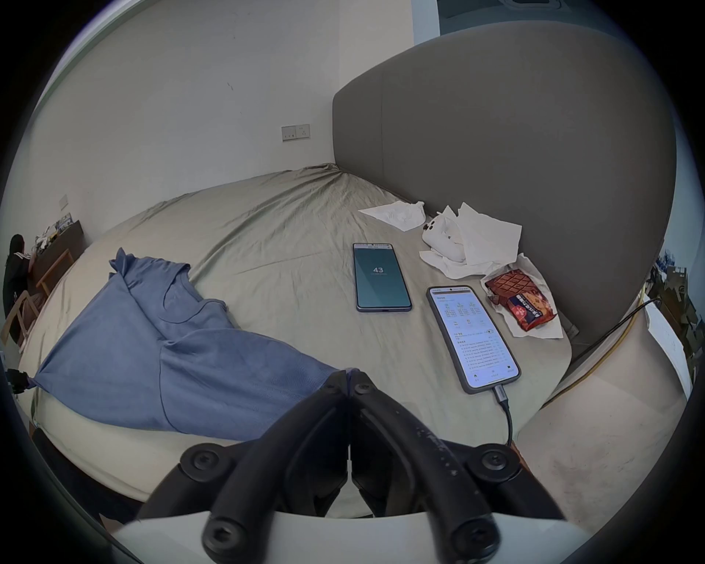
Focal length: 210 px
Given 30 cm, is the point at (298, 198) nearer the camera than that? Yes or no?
no
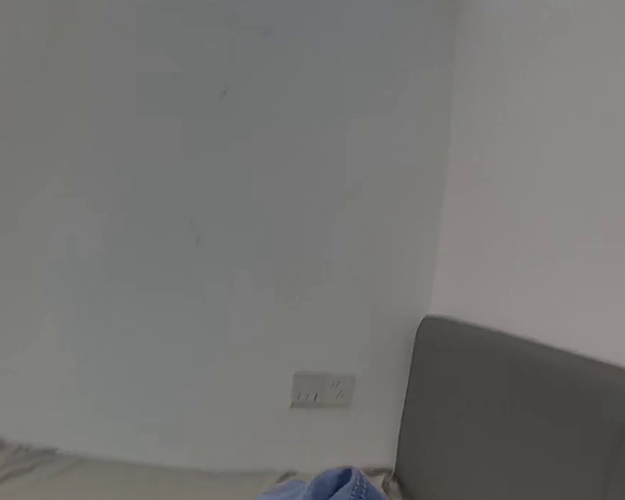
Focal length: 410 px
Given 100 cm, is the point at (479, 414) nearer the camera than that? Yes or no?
yes
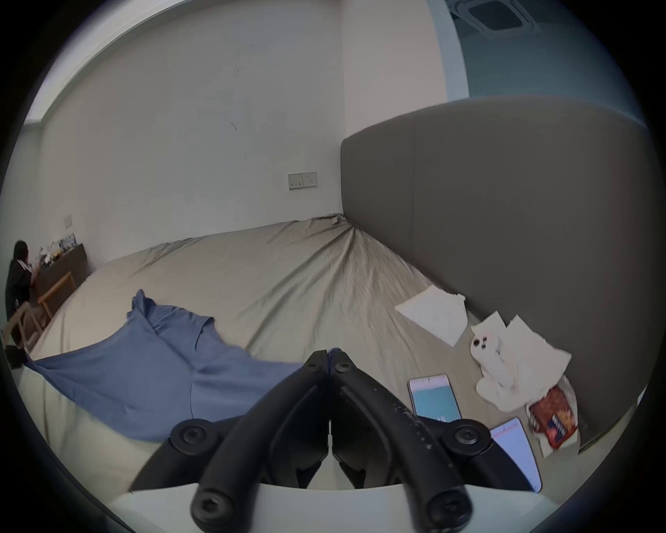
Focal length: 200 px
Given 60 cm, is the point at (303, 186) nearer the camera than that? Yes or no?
no
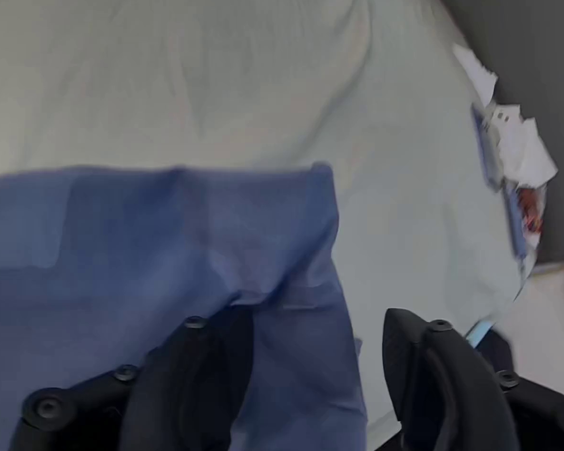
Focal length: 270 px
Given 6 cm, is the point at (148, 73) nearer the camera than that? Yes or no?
no
